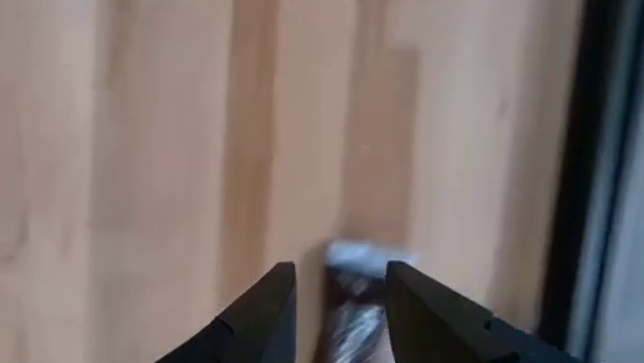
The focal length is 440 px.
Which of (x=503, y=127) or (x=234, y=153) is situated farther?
(x=503, y=127)

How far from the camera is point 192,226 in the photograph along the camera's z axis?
0.156 m

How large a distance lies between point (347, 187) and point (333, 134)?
0.021m

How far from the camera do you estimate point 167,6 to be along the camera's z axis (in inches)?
5.83

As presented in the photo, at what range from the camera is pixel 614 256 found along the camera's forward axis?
19.0 cm

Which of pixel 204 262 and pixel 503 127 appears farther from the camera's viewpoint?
pixel 503 127

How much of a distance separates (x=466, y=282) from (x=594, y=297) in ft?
0.185

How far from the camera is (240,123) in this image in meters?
0.157

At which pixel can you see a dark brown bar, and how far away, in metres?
(353, 347), 0.166 metres

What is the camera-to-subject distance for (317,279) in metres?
0.169

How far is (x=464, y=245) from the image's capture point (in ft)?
0.606

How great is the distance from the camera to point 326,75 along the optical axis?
0.538ft

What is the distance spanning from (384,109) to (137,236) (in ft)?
0.337

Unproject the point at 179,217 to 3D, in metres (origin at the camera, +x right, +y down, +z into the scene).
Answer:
(-0.051, 0.013, 0.154)

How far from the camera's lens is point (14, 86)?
0.138 meters

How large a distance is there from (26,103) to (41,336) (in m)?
0.079

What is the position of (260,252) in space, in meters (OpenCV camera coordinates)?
(-0.023, 0.027, 0.163)

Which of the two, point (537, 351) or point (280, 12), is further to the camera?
point (280, 12)
